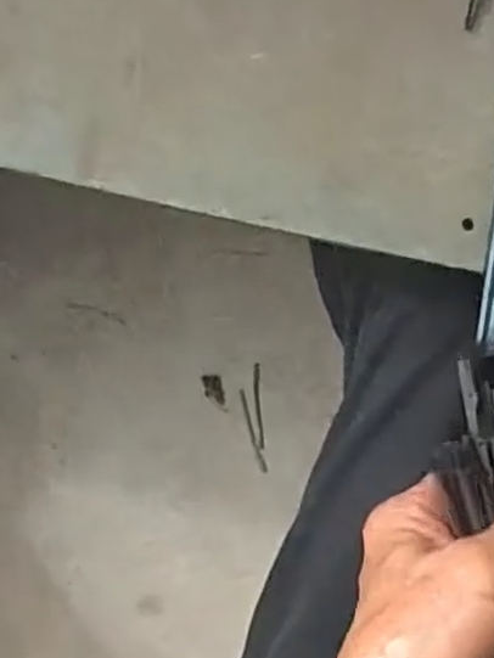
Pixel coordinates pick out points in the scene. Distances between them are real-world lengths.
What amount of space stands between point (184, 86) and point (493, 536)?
283mm

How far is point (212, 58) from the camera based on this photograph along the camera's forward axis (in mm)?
451

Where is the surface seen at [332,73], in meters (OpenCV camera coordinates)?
(0.042, -0.123, 0.433)

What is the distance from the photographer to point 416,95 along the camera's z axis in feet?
1.41

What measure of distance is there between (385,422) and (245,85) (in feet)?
0.61

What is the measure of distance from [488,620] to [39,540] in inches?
34.81

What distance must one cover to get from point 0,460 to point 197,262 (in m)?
0.36

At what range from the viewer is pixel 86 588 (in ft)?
3.42

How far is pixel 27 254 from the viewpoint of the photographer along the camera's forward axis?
102.9 cm

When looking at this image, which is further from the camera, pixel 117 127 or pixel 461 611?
pixel 117 127

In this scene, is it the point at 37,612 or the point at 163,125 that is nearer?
the point at 163,125

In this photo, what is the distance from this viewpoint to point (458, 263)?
419 millimetres

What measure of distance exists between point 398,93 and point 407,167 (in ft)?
0.12

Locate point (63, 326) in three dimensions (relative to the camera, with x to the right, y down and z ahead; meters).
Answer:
(-0.220, 0.000, 1.033)

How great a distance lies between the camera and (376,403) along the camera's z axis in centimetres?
45.6

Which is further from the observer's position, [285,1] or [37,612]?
[37,612]

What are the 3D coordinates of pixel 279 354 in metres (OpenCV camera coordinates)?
(0.037, 0.031, 0.979)

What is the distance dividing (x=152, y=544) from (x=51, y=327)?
0.957 feet

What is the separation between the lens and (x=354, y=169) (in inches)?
16.67

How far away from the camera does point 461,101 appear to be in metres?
0.43

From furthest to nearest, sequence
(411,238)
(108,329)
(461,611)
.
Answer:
(108,329) → (411,238) → (461,611)

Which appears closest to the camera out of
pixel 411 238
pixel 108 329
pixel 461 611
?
pixel 461 611

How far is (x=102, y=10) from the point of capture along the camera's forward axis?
1.505 feet
